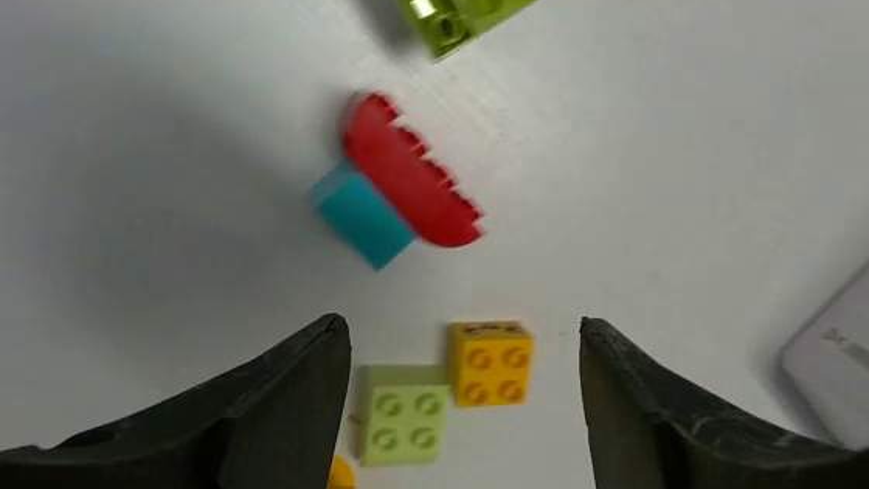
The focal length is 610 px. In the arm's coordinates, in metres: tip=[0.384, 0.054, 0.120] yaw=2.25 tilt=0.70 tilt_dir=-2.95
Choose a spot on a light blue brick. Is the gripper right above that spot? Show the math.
Light blue brick: pixel (360, 218)
Spot straight below the gripper: (396, 255)
Error right in the picture ≈ -0.011 m
Error up in the picture ≈ 0.014 m
Picture right, in the arm's axes = (cos(yaw), sin(yaw)) = (cos(2.25), sin(2.25)) = (-0.628, 0.778)
Picture up, in the arm's axes = (-sin(yaw), cos(yaw)) = (-0.778, -0.628)
Move = error right × picture right + error up × picture up = -0.011 × (-0.628, 0.778) + 0.014 × (-0.778, -0.628) = (-0.004, -0.017) m
New position = tip + move = (0.384, 0.054) + (-0.004, -0.017) = (0.380, 0.037) m
Length of the move = √((-0.004)² + (-0.017)²) = 0.017 m
Lined up (within 0.02 m)? 0.017 < 0.02, so yes
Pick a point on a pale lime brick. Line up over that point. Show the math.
Pale lime brick: pixel (404, 415)
Spot straight below the gripper: (396, 255)
Error right in the picture ≈ 0.004 m
Error up in the picture ≈ -0.073 m
Picture right, in the arm's axes = (cos(yaw), sin(yaw)) = (cos(2.25), sin(2.25)) = (-0.628, 0.778)
Picture up, in the arm's axes = (-sin(yaw), cos(yaw)) = (-0.778, -0.628)
Move = error right × picture right + error up × picture up = 0.004 × (-0.628, 0.778) + (-0.073) × (-0.778, -0.628) = (0.054, 0.049) m
New position = tip + move = (0.384, 0.054) + (0.054, 0.049) = (0.438, 0.103) m
Length of the move = √(0.054² + 0.049²) = 0.073 m
Lined up already (within 0.02 m)? 0.073 ≥ 0.02, so no
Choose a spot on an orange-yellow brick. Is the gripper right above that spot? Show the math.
Orange-yellow brick: pixel (491, 362)
Spot straight below the gripper: (396, 255)
Error right in the picture ≈ 0.040 m
Error up in the picture ≈ -0.053 m
Picture right, in the arm's axes = (cos(yaw), sin(yaw)) = (cos(2.25), sin(2.25)) = (-0.628, 0.778)
Picture up, in the arm's axes = (-sin(yaw), cos(yaw)) = (-0.778, -0.628)
Move = error right × picture right + error up × picture up = 0.040 × (-0.628, 0.778) + (-0.053) × (-0.778, -0.628) = (0.016, 0.064) m
New position = tip + move = (0.384, 0.054) + (0.016, 0.064) = (0.400, 0.118) m
Length of the move = √(0.016² + 0.064²) = 0.066 m
Lined up (within 0.02 m)? 0.066 ≥ 0.02, so no
